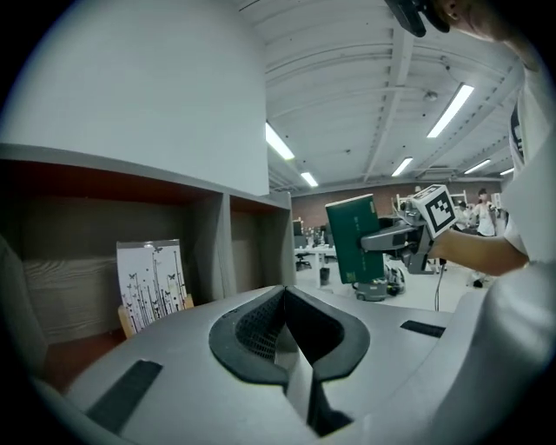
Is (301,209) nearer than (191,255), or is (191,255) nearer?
(191,255)

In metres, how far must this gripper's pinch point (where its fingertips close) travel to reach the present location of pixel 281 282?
0.355

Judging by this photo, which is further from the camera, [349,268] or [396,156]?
[396,156]

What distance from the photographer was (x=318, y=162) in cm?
336.8

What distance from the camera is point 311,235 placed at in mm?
2640

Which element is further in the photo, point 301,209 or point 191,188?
point 301,209

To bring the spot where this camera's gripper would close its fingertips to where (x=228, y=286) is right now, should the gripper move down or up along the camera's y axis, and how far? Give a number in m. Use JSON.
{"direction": "down", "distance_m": 0.041}

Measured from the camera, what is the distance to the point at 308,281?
108.64 inches

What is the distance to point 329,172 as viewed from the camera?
4091 mm

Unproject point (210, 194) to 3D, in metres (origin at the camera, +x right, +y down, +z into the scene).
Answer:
(-0.104, -0.042, 0.179)

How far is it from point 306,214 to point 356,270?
485.1cm

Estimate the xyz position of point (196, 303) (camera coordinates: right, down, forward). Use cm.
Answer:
(-17.8, 17.3, 22.6)

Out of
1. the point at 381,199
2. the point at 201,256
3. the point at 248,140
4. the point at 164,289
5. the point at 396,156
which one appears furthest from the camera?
the point at 381,199

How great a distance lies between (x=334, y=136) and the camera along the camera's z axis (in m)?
2.250

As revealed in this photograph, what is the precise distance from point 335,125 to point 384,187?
3.433 m

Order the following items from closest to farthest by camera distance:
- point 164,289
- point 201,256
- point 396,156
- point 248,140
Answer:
point 164,289 < point 201,256 < point 248,140 < point 396,156

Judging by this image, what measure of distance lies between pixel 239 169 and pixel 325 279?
2.746 m

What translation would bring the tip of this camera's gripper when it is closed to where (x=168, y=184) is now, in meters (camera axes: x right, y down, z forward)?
(-0.135, -0.097, 0.009)

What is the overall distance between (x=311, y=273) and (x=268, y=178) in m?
3.131

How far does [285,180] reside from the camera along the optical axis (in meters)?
4.420

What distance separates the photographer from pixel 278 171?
12.603ft

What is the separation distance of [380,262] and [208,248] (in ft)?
1.008

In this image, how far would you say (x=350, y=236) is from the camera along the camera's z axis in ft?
0.724

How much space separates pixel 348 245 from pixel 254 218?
0.321 m

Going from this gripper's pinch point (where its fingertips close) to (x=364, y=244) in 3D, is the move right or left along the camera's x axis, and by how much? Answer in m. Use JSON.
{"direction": "right", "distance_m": 0.136}

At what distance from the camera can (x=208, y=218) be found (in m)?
0.196

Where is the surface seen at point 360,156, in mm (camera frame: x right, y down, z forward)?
(2150, -1788, 3025)
